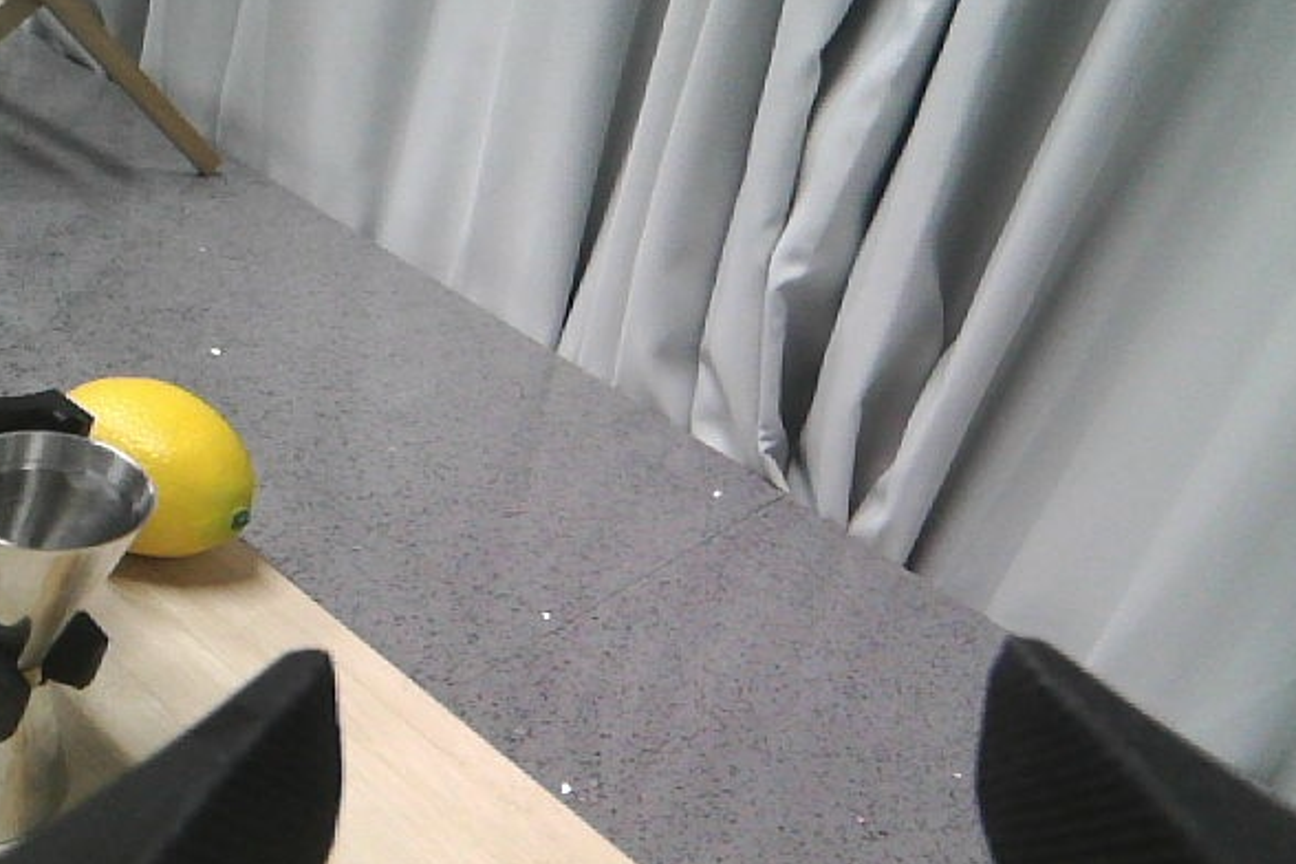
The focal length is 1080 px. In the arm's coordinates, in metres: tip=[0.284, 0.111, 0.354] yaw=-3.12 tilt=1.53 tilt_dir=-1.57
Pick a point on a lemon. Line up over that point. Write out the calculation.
Lemon: at (197, 461)
Going straight down, the gripper lands: below the picture
Offset right in the picture ≈ -0.142 m
Offset up in the picture ≈ 0.276 m
Picture right, in the arm's axes = (cos(yaw), sin(yaw)) = (cos(-3.12), sin(-3.12)) = (-1.000, -0.022)
Picture up, in the arm's axes = (-sin(yaw), cos(yaw)) = (0.022, -1.000)
Move = offset right × picture right + offset up × picture up = -0.142 × (-1.000, -0.022) + 0.276 × (0.022, -1.000) = (0.148, -0.273) m
New position = tip + move = (0.284, 0.111) + (0.148, -0.273) = (0.432, -0.162) m
Distance to move = √(0.148² + (-0.273)²) = 0.311 m
Lined up already (within 0.02 m)? 0.311 ≥ 0.02, so no
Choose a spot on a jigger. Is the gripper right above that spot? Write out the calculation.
Jigger: at (60, 503)
Going straight down, the gripper lands: below the picture
Offset right in the picture ≈ -0.139 m
Offset up in the picture ≈ 0.163 m
Picture right, in the arm's axes = (cos(yaw), sin(yaw)) = (cos(-3.12), sin(-3.12)) = (-1.000, -0.022)
Picture up, in the arm's axes = (-sin(yaw), cos(yaw)) = (0.022, -1.000)
Move = offset right × picture right + offset up × picture up = -0.139 × (-1.000, -0.022) + 0.163 × (0.022, -1.000) = (0.143, -0.160) m
New position = tip + move = (0.284, 0.111) + (0.143, -0.160) = (0.427, -0.049) m
Distance to move = √(0.143² + (-0.160)²) = 0.215 m
Lined up (within 0.02 m)? 0.215 ≥ 0.02, so no
